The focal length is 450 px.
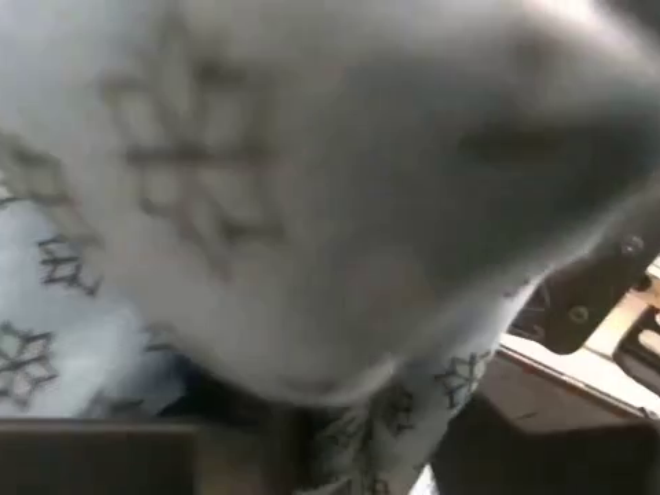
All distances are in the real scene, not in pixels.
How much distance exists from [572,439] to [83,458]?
0.05 m

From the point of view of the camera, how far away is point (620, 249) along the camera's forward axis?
129 mm

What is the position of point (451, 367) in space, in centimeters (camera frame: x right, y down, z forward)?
(1.9, 1.9, 6.9)

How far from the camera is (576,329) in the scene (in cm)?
14.7

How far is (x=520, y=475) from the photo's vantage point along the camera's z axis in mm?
58

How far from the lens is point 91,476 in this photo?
0.03 metres

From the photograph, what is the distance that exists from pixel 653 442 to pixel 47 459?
0.05 m

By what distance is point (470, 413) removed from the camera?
0.232ft

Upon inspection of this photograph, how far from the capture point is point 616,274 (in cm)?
13.4

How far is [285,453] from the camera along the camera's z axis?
0.220ft

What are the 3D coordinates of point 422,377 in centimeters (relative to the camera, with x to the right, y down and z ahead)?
(1.5, 2.0, 7.0)

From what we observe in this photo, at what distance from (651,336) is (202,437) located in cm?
15.2

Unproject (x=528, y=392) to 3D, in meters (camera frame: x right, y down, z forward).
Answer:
(0.029, 0.022, 0.066)

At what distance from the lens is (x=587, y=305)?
14.1 cm

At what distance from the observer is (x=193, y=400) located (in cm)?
6.1
